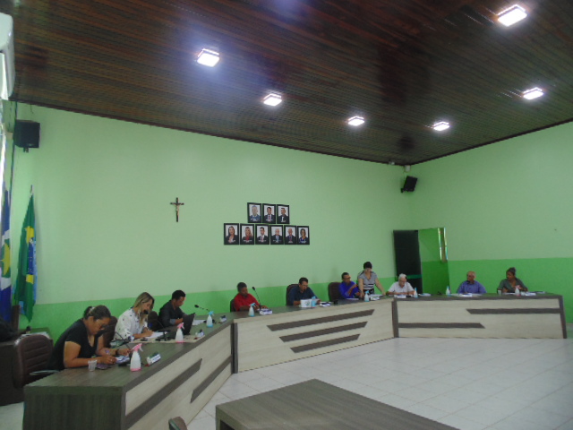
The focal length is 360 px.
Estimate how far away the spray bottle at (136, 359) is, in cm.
291.3
